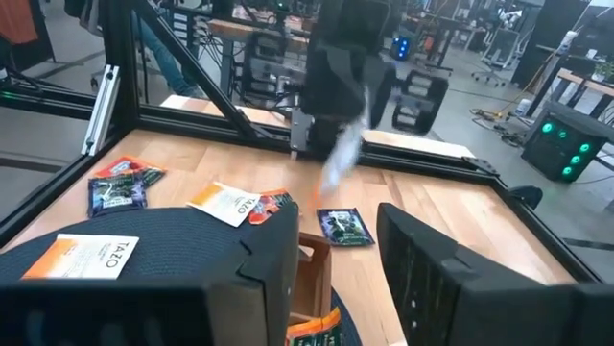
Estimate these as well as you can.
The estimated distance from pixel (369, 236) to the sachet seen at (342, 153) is 25.6 cm.
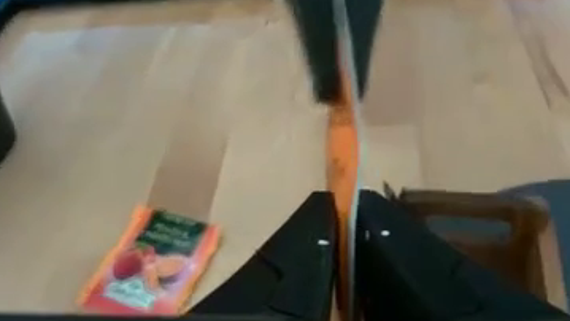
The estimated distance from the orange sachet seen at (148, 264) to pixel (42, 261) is 7.6 cm.
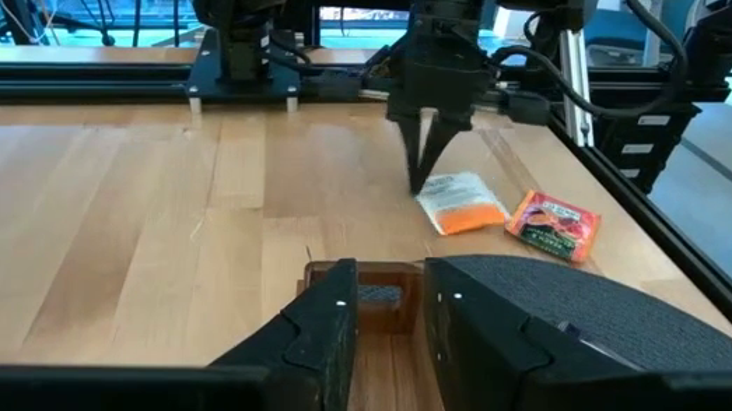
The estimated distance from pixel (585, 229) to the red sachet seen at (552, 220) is 2.8 cm.
